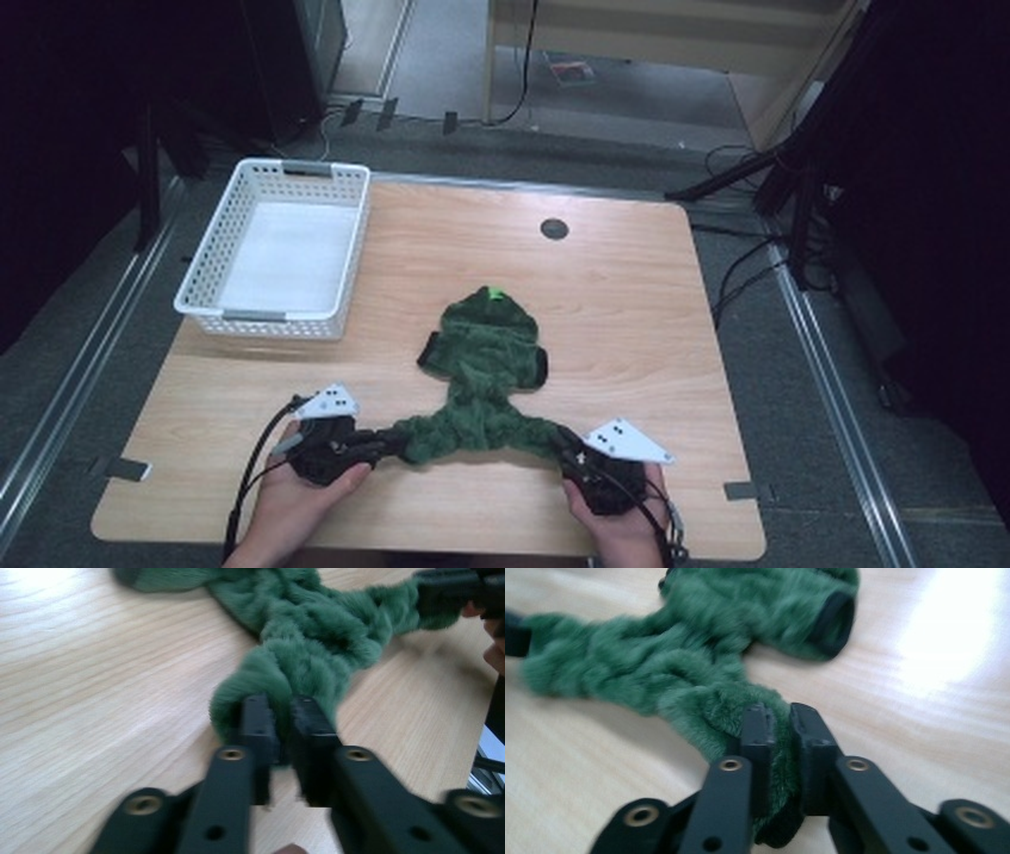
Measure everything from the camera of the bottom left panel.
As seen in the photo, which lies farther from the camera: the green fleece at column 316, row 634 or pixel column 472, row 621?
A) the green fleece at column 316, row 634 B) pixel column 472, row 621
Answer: B
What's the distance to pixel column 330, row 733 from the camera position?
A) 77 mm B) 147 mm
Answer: A
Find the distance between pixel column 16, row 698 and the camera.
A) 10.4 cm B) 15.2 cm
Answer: A
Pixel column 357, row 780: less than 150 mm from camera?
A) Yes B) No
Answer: A
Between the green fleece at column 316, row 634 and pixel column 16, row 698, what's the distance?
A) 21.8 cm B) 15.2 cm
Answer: B
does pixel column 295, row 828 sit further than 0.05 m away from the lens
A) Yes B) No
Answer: A
